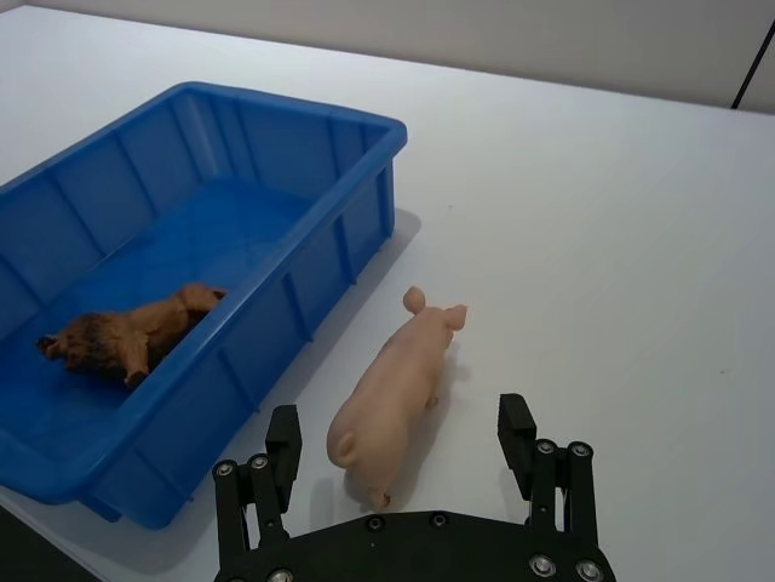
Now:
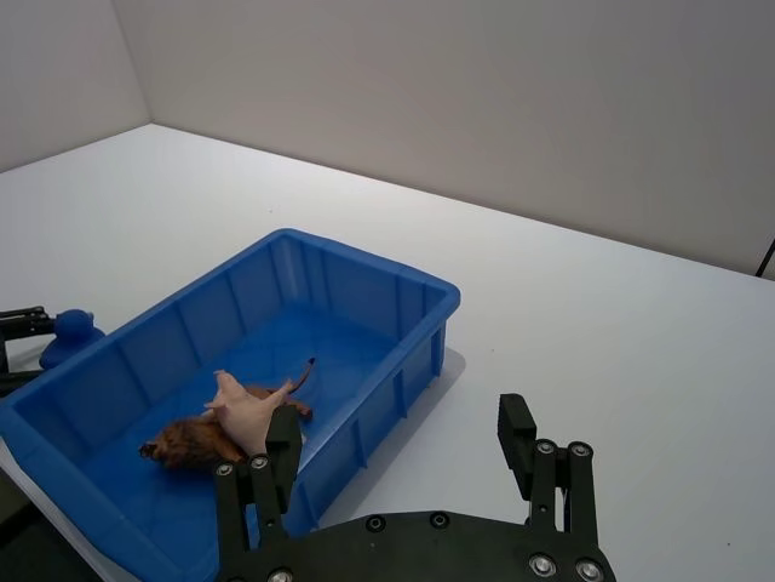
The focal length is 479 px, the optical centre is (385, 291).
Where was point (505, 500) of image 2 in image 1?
[476, 358]
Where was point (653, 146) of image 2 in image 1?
out of view
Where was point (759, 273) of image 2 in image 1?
[736, 104]
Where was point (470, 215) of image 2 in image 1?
[415, 74]
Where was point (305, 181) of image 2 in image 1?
[221, 54]
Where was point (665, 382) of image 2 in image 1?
[643, 221]
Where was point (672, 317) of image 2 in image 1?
[646, 156]
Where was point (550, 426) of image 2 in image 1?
[521, 277]
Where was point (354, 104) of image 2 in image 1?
out of view
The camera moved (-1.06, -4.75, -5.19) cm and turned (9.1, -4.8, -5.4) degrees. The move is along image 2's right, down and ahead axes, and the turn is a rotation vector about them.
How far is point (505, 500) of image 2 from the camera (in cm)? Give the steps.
Same point in image 1: (476, 358)
Lens distortion: small
Without the rotation = (476, 358) rotated by (-9.1, 4.8, 5.4) degrees = (512, 451)
Shift in y = 451 - 500 = -49 px
Pixels from centre = 451 - 291 = 160 px
Depth = (focal length · move down - pixels from centre · move ahead) / shift = (479 · (-4.75) - 160 · (-5.19)) / (-49) = (-2275.25 - (-830.4)) / (-49) = -1444.85 / (-49) = 29.5 cm
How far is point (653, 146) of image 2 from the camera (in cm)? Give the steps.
Same point in image 1: out of view, so can't triangulate
Depth ≈ 44.1 cm
